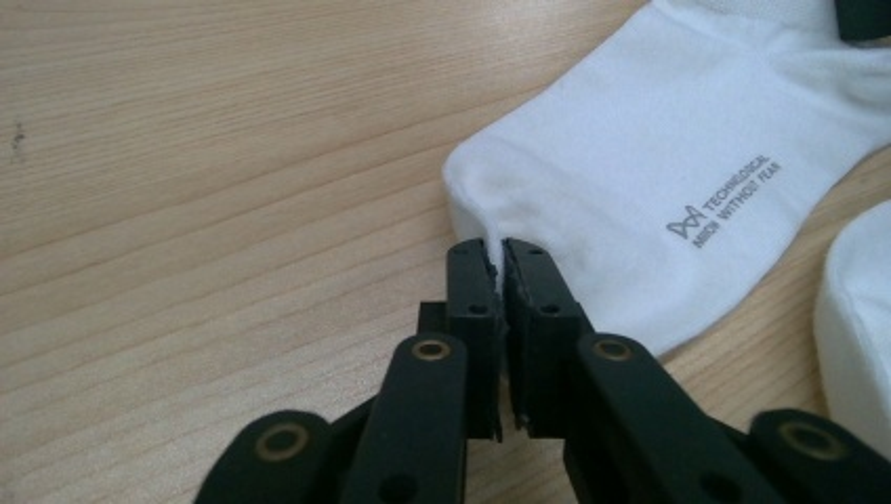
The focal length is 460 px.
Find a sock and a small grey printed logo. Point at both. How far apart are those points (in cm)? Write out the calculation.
Sock: pixel (660, 171), depth ≈ 12.2 cm
Small grey printed logo: pixel (692, 223), depth ≈ 11.1 cm
Offset across the image ≈ 1.5 cm
Depth offset = 12.2 - 11.1 = 1.1 cm
Total distance = sqrt(offset across the image^2 + depth offset^2) = sqrt(1.5^2 + 1.1^2) = 1.9 cm
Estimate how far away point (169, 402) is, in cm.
10.5
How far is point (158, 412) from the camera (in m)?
0.104
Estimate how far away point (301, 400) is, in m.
0.106
